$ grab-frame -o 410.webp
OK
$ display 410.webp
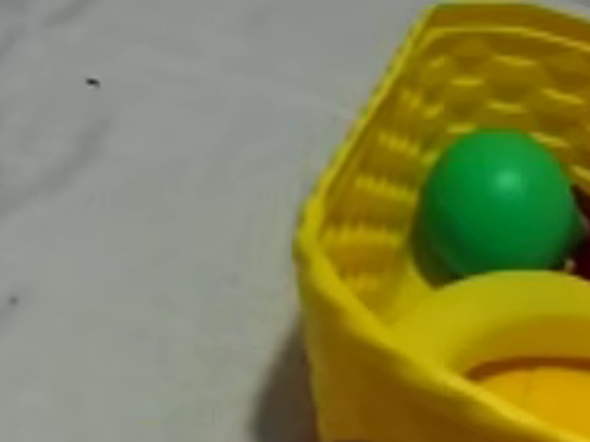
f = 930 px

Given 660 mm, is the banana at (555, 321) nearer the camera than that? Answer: Yes
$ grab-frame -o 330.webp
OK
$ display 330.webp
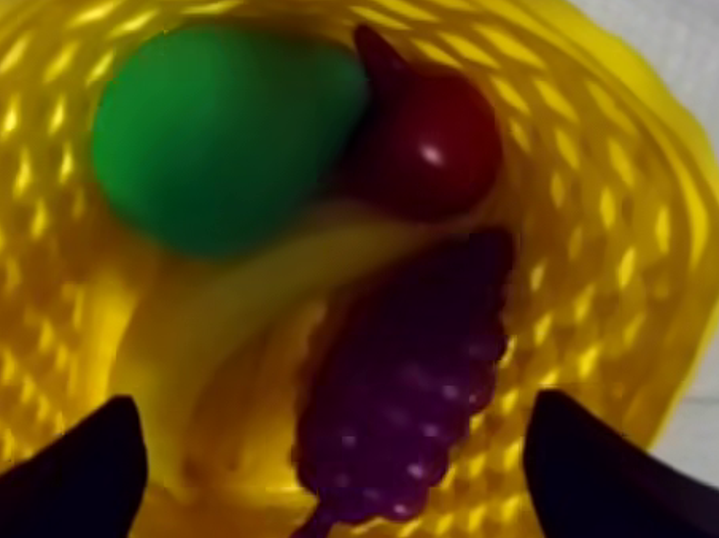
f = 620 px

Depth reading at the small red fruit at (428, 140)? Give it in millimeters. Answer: 168 mm
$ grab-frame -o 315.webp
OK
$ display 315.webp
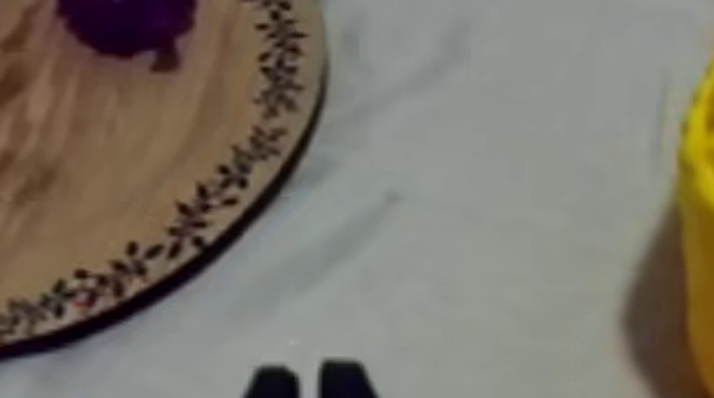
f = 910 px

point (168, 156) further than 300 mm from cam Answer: Yes
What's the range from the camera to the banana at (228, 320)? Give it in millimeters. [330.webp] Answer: 188 mm
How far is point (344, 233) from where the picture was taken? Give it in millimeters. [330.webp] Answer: 187 mm
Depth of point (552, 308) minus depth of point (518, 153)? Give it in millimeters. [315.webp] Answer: -50 mm
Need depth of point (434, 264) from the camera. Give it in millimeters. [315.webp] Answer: 339 mm
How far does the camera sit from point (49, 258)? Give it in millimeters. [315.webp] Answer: 346 mm
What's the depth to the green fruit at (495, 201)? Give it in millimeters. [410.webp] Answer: 353 mm
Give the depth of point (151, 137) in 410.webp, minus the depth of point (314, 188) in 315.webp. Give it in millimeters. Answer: 62 mm
